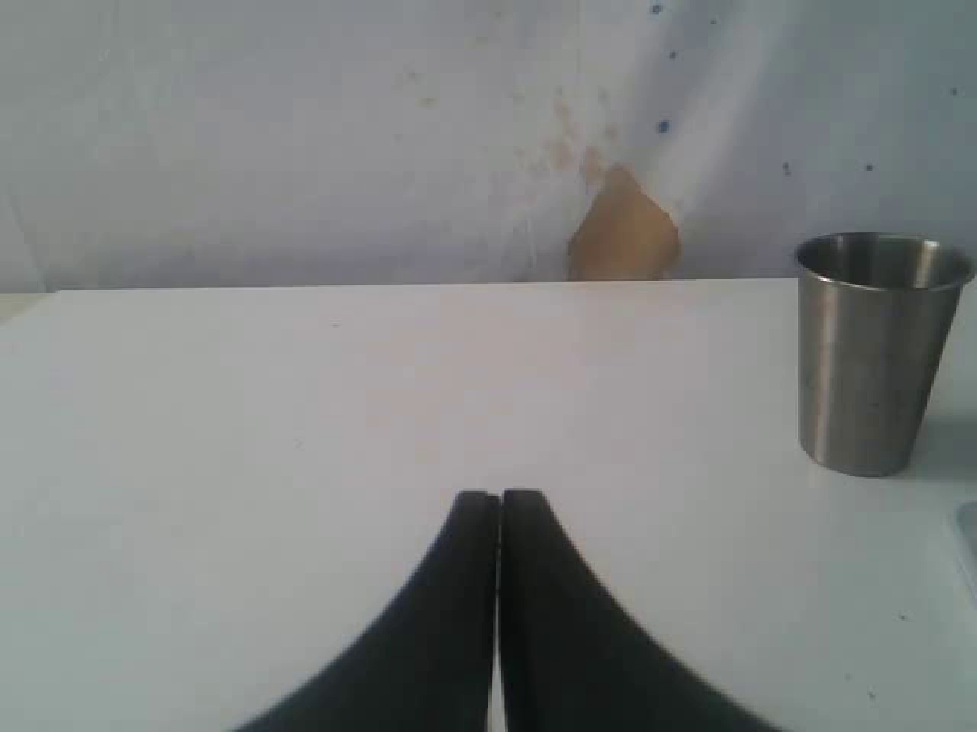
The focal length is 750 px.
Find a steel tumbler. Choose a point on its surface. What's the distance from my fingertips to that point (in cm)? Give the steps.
Where the fingertips would meet: at (496, 532), depth ~ 12.0 cm
Steel tumbler: at (878, 351), depth ~ 38.2 cm
Ahead = object depth - fingertip depth = 38.2 - 12.0 = 26.2 cm
Right of the fingertips ~ 19.6 cm
Down from the fingertips ~ -2.2 cm
Straight-line distance = sqrt(ahead**2 + right**2 + down**2) = sqrt(26.2**2 + 19.6**2 + (-2.2)**2) = 32.8 cm
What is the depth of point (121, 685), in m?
0.32
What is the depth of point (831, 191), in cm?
69.3
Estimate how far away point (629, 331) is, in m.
0.60
